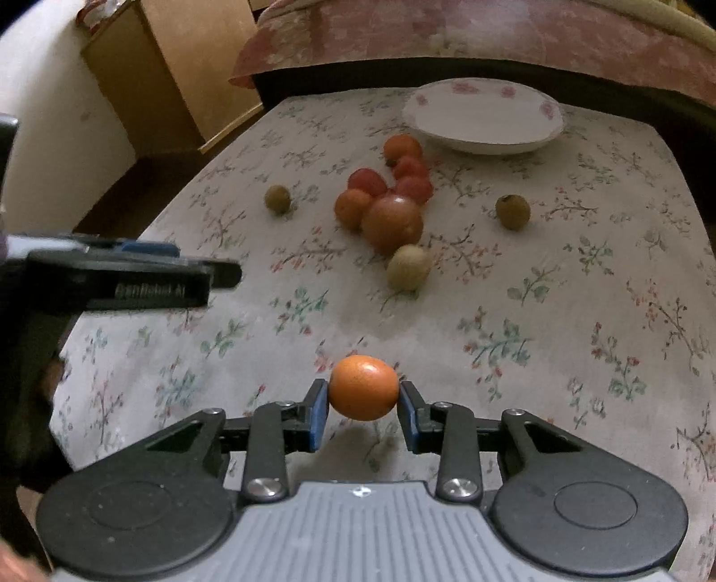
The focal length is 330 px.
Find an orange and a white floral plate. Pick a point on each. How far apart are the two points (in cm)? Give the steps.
Orange: pixel (364, 384), depth ≈ 13.4 cm
White floral plate: pixel (475, 116), depth ≈ 31.6 cm
Gap across the image ≈ 28.2 cm
Depth gap = 31.6 - 13.4 = 18.2 cm
Total distance = sqrt(gap across the image^2 + depth gap^2) = sqrt(28.2^2 + 18.2^2) = 33.6 cm
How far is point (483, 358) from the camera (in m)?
0.179
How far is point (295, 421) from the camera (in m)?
0.097
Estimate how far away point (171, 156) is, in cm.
84.6
